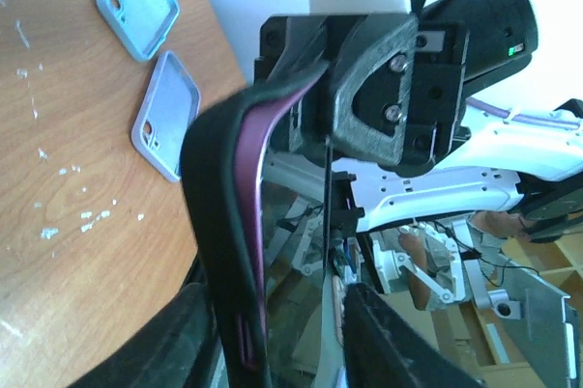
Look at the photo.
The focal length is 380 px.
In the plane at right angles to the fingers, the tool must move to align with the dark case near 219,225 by 1.1 centimetres to the left and 3.3 centimetres up.
